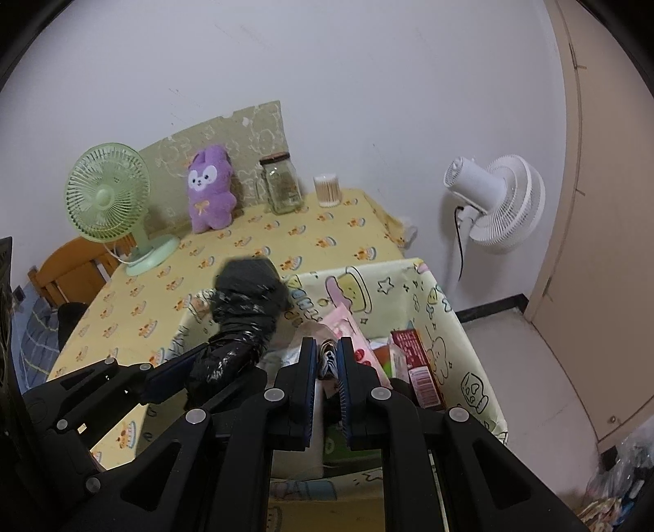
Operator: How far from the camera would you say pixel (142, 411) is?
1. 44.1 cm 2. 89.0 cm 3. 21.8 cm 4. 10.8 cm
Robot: 4.
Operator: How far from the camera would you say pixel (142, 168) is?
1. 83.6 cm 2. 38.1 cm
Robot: 2.
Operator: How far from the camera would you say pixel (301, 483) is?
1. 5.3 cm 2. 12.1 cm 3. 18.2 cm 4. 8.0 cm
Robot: 4.
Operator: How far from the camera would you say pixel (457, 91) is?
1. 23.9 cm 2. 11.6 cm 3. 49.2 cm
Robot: 3.
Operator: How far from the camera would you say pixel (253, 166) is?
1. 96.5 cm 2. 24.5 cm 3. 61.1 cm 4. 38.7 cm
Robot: 3.
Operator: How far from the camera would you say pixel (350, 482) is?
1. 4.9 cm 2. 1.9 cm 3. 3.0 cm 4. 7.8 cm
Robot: 4.
